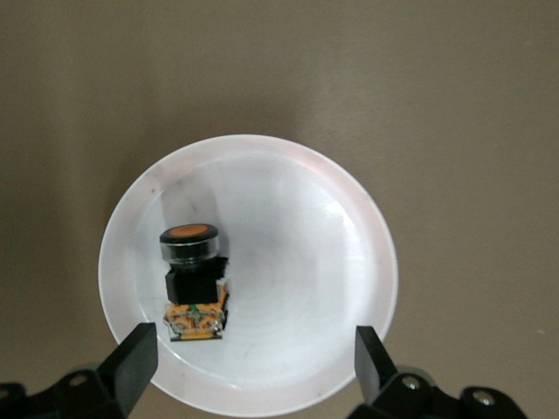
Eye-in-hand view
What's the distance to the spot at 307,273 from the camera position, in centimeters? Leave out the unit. 22.3
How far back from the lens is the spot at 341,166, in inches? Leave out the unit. 8.5
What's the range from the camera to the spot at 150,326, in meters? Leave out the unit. 0.145
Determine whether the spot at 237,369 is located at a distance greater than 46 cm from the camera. No
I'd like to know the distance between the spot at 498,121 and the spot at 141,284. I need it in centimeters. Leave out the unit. 25.0
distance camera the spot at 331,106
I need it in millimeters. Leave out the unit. 208
